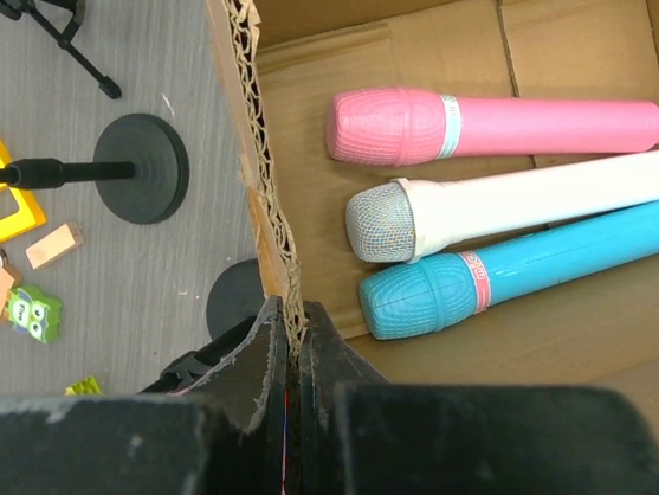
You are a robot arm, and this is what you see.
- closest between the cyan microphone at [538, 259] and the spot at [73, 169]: cyan microphone at [538, 259]
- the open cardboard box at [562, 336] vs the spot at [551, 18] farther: spot at [551, 18]
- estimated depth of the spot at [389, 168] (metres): 0.301
